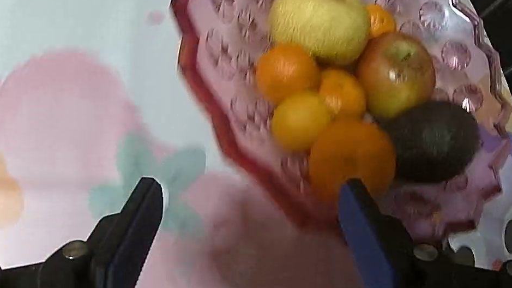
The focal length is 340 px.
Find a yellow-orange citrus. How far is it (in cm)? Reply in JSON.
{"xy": [300, 120], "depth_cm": 17.7}
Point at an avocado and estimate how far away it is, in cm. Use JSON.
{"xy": [434, 142], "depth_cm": 18.0}
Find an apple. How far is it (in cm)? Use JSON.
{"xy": [396, 74], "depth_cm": 21.3}
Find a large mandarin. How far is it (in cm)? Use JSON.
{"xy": [352, 159], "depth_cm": 15.2}
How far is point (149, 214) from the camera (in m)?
0.099
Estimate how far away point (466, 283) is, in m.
0.063
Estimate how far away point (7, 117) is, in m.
0.182
